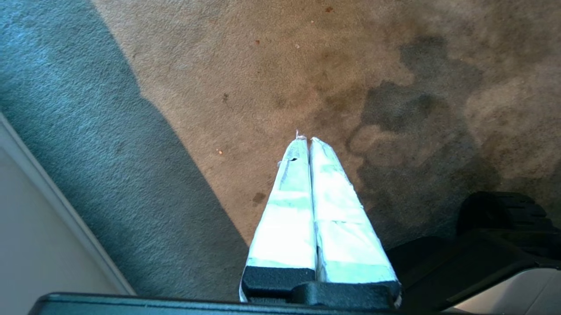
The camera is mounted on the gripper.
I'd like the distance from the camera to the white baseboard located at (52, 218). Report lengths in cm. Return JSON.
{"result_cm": 35.6}

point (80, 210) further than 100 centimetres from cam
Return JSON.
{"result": false}

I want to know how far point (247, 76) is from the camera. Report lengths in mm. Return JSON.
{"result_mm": 472}

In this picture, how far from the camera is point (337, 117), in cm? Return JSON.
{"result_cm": 48.3}

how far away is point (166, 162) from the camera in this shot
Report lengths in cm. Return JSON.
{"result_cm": 51.3}

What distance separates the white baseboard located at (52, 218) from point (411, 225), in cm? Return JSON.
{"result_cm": 55.7}

